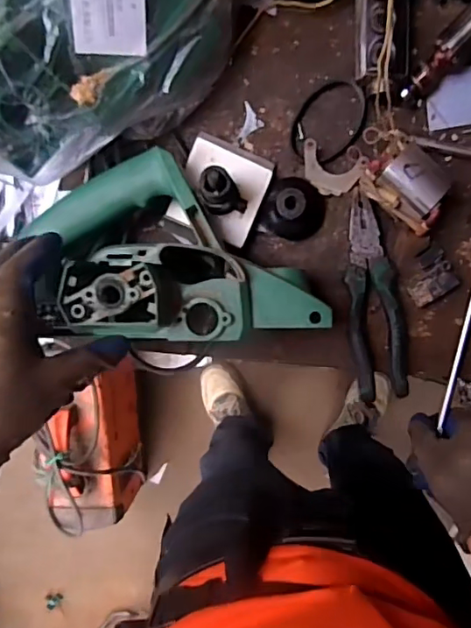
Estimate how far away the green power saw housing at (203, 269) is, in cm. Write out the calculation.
Edges: (39, 307), (331, 309)
Real size ≈ 23.5 cm
Size in the image = sqrt((331 - 39)^2 + (309 - 307)^2) = 292 px
Focal length ≈ 530 px
Distance from the camera = focal length * real size / size in the image = 530 * 23.5 / 292 = 42.7 cm
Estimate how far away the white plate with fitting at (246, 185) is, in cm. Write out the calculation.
Edges: (263, 158), (227, 244)
Real size ≈ 8.1 cm
Size in the image = sqrt((263 - 227)^2 + (244 - 158)^2) = 93 px
Distance from the camera = focal length * real size / size in the image = 530 * 8.1 / 93 = 46.2 cm
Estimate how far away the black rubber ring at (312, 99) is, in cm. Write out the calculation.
Edges: (329, 81), (328, 164)
Real size ≈ 7.6 cm
Size in the image = sqrt((329 - 328)^2 + (164 - 81)^2) = 83 px
Distance from the camera = focal length * real size / size in the image = 530 * 7.6 / 83 = 48.5 cm
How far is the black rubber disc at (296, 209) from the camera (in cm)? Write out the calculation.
Edges: (261, 209), (325, 209)
Real size ≈ 5.8 cm
Size in the image = 325 - 261 = 64 px
Distance from the camera = focal length * real size / size in the image = 530 * 5.8 / 64 = 48.0 cm
